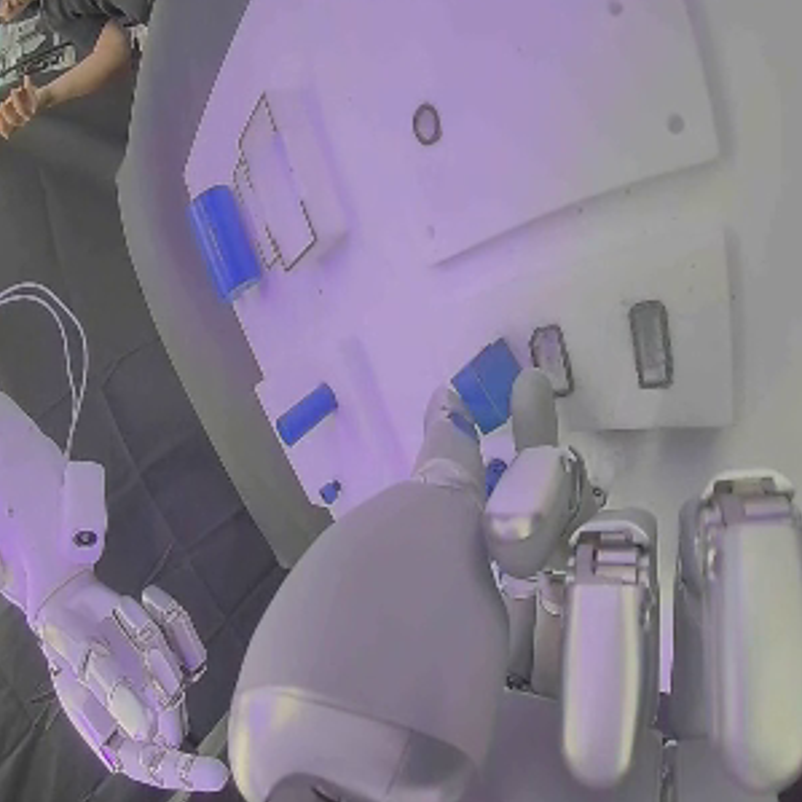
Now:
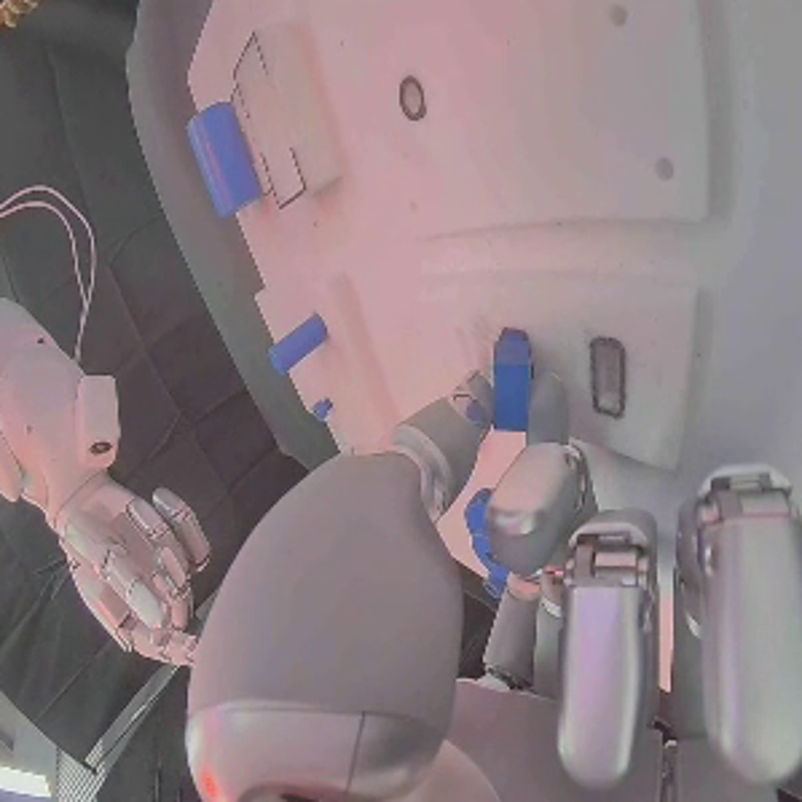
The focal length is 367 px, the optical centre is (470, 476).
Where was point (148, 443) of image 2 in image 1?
[141, 572]
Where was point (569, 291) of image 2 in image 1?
[601, 267]
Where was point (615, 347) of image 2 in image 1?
[655, 309]
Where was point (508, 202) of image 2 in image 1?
[530, 196]
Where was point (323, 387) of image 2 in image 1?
[330, 467]
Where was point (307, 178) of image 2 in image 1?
[317, 229]
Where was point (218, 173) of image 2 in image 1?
[219, 249]
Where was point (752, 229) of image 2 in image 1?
[756, 160]
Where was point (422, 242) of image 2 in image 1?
[439, 271]
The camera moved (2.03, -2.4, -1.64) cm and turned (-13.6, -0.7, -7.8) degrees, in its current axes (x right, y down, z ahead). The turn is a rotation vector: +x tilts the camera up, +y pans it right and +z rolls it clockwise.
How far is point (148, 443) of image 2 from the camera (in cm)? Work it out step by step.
Match in image 1: (141, 572)
Lens distortion: too large to triangulate
Depth ≈ 79.4 cm
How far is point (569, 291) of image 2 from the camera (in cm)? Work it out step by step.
Match in image 1: (601, 267)
Lens distortion: too large to triangulate
Depth ≈ 10.7 cm
